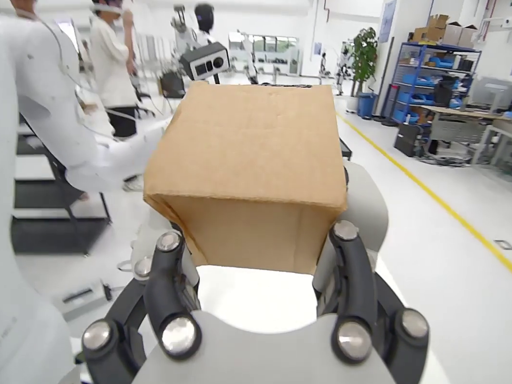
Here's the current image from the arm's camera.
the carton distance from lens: 0.093 m
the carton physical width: 0.077 m
